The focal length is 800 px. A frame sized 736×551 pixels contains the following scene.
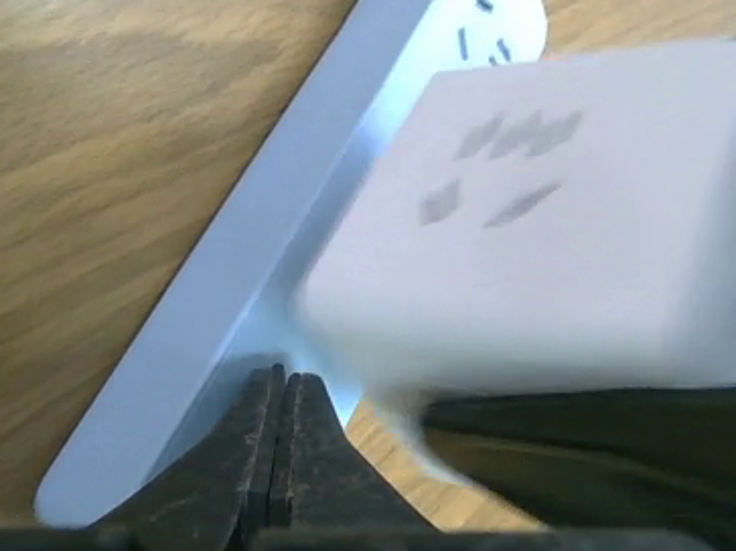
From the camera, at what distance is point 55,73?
13.8cm

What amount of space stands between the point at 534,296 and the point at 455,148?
0.03 meters

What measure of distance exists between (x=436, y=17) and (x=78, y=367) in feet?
0.35

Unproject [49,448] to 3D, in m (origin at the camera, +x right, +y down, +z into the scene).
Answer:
(-0.060, 0.033, 0.145)

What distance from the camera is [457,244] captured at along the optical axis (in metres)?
0.10

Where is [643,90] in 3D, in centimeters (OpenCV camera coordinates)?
(3.4, -2.3, 10.2)

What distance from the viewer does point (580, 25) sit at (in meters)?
0.30

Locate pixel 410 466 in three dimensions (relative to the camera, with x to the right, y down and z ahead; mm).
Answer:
(13, 60, 248)

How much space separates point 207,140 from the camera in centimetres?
16.7

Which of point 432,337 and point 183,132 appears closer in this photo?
point 432,337

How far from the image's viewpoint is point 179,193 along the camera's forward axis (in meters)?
0.16

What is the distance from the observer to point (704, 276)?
0.278ft

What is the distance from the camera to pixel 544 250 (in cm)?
9.6

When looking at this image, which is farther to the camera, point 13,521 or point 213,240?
point 213,240

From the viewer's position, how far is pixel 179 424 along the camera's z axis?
0.445ft

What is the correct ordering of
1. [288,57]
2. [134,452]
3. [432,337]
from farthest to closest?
[288,57] > [134,452] > [432,337]

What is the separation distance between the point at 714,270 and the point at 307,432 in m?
0.05

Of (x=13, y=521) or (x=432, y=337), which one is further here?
(x=13, y=521)

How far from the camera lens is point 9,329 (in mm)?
136

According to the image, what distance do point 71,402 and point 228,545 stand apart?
0.09 metres

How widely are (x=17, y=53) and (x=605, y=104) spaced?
0.10 m

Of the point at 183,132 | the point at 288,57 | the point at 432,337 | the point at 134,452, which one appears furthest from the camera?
the point at 288,57

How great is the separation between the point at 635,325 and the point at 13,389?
4.21 inches
